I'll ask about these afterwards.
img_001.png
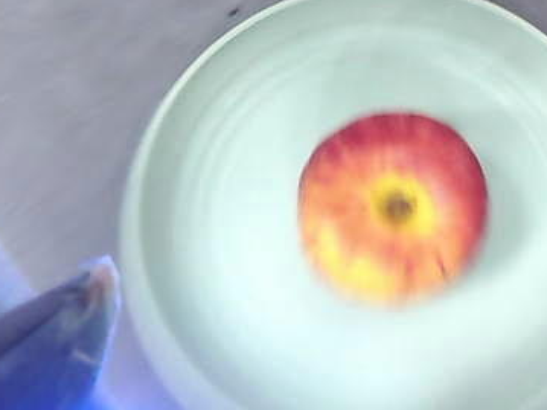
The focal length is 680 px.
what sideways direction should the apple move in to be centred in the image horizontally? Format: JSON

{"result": "left"}

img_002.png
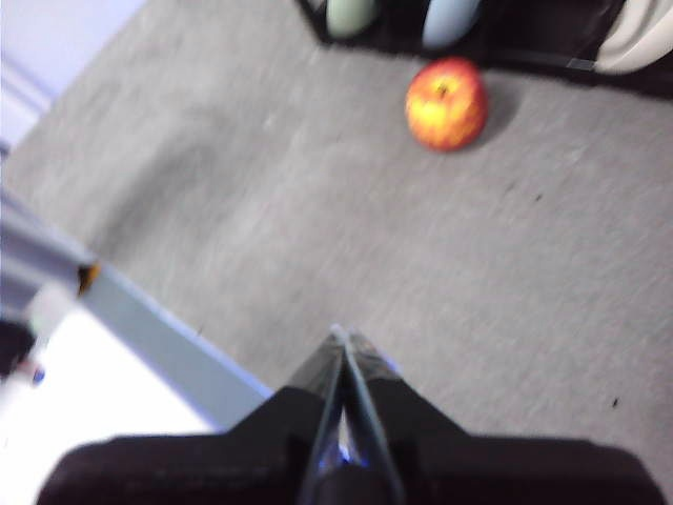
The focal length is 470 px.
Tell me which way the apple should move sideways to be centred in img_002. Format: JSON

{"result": "left"}

